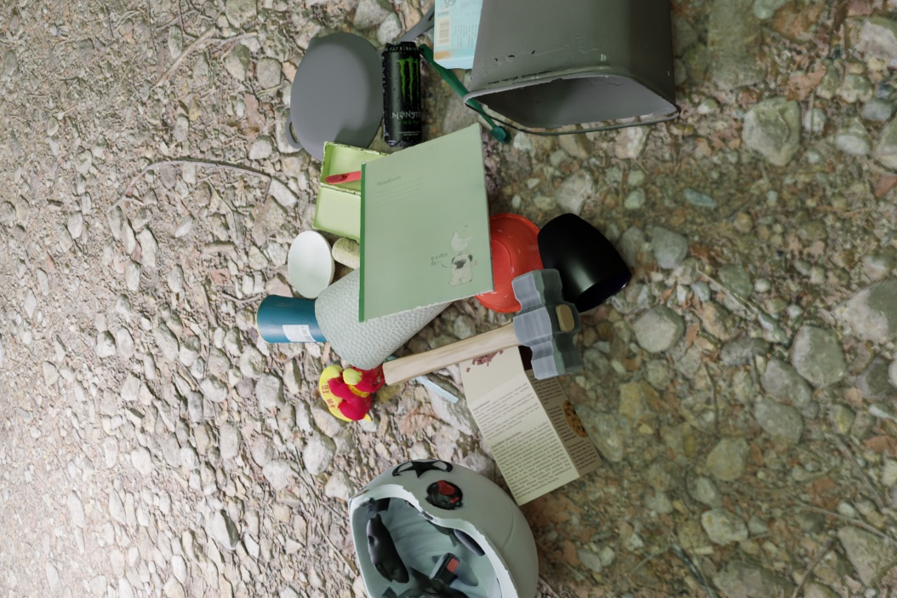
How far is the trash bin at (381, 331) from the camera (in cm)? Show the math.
Opposite edges: (368, 369), (446, 303)
Actual span across the view ≈ 14.0 cm
Apparent span = √((446 - 368)² + (369 - 303)²) = 102 px
Focal length ≈ 780 px
Distance from the camera = focal length · actual span / apparent span = 780 · 14.0 / 102 = 107.1 cm
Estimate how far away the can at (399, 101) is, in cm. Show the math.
Opposite edges: (400, 42), (403, 148)
Actual span across the view ≈ 14.6 cm
Apparent span = √((403 - 400)² + (148 - 42)²) = 106 px
Distance from the camera = focal length · actual span / apparent span = 780 · 14.6 / 106 = 107.4 cm
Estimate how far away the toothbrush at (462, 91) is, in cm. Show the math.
Opposite edges: (419, 46), (508, 142)
Actual span across the view ≈ 17.4 cm
Apparent span = √((508 - 419)² + (142 - 46)²) = 131 px
Distance from the camera = focal length · actual span / apparent span = 780 · 17.4 / 131 = 103.6 cm
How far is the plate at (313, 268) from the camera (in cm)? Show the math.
Opposite edges: (310, 230), (310, 299)
Actual span across the view ≈ 10.7 cm
Apparent span = 299 - 230 = 69 px
Distance from the camera = focal length · actual span / apparent span = 780 · 10.7 / 69 = 121.0 cm
